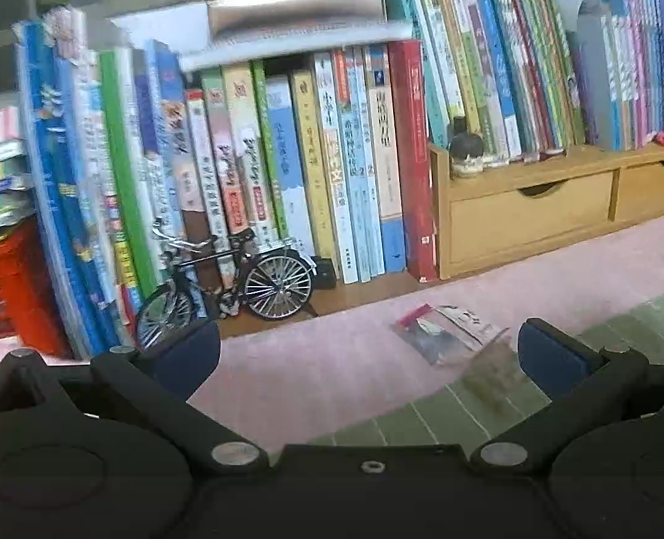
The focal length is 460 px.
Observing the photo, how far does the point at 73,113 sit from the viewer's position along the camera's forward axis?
297 mm

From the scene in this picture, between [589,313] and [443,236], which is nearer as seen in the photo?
[589,313]

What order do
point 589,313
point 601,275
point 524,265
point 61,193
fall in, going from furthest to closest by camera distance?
point 524,265, point 601,275, point 589,313, point 61,193

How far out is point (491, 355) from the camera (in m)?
0.330

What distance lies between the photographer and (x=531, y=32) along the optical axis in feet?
1.416

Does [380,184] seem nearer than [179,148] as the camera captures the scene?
No

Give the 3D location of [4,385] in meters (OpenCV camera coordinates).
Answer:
(-0.065, 0.025, 0.072)

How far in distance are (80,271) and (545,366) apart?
357mm

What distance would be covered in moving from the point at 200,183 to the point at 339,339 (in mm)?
176

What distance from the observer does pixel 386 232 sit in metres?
0.457

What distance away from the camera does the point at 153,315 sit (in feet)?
1.242

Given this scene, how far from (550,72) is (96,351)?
0.562m

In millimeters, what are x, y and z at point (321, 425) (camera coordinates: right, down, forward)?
(-8, 104, 296)

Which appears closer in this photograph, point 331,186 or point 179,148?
point 179,148

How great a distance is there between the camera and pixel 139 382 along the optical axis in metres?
0.082

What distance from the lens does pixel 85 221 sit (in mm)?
333

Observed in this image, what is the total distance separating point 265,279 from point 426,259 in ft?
0.514

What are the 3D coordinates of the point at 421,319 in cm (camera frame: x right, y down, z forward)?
(7.6, 4.3, 38.9)

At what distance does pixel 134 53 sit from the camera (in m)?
0.310

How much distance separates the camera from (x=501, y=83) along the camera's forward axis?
448 mm

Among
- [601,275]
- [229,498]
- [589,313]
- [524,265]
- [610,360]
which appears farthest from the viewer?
[524,265]

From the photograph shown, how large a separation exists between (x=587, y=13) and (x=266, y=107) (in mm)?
381

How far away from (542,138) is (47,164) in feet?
1.695
